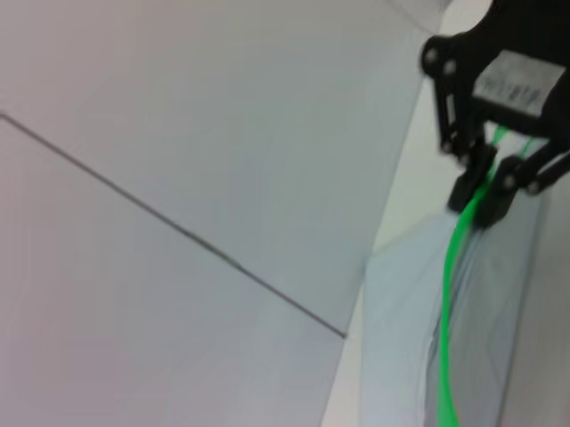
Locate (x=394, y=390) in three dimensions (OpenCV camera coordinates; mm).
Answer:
(83, 127, 395)

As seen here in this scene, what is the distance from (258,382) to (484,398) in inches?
6.66

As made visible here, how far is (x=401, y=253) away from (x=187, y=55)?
25.1 cm

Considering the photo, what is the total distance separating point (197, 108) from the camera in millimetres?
443

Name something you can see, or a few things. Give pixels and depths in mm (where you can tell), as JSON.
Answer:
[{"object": "bag", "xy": [397, 347], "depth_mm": 419}, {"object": "zipper", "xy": [448, 312]}]

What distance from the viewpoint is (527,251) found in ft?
1.211

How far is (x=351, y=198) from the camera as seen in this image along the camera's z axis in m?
0.525

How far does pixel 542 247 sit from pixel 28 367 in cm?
33.3

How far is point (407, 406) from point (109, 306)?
0.702 feet

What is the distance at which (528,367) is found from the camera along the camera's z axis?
319mm

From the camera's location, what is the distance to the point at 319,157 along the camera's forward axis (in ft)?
1.680

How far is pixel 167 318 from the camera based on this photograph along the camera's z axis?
390 mm

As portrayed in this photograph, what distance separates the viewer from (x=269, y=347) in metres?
0.434

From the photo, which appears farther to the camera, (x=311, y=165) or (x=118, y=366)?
(x=311, y=165)

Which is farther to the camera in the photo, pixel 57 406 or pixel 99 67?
pixel 99 67

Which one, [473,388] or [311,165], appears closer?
[473,388]

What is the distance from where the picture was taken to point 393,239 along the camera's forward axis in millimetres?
508

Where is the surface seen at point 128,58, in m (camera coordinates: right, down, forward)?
(-0.114, -0.120, 0.415)
